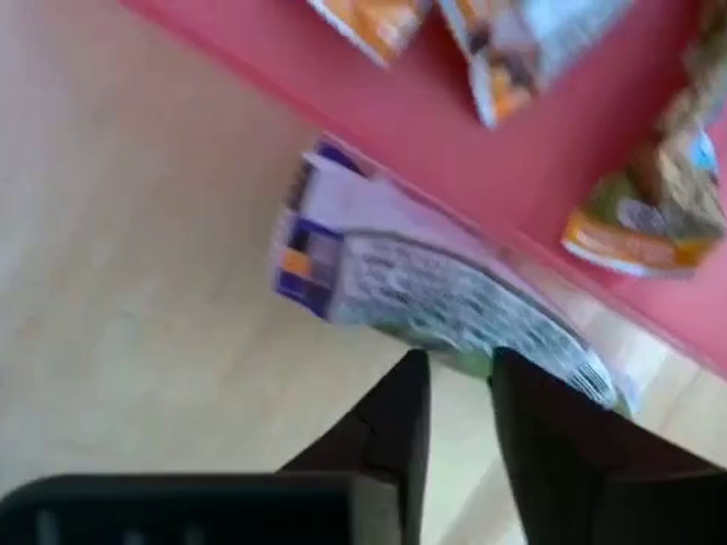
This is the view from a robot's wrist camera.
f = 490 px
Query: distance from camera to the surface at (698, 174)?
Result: 0.121 metres
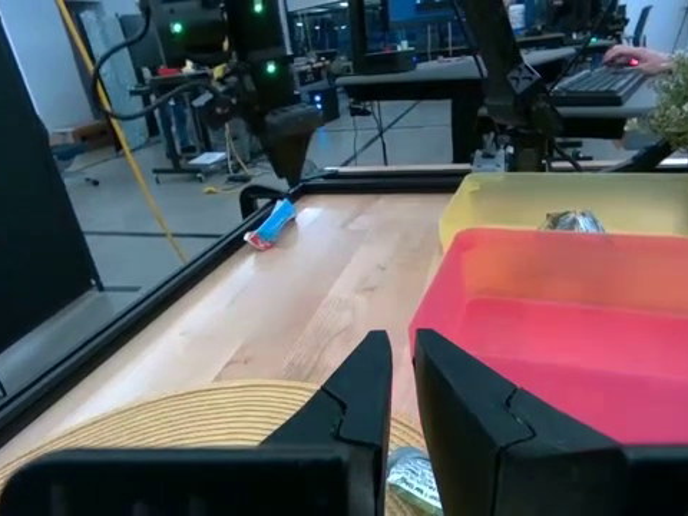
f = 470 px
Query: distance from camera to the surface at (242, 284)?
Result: 0.533 metres
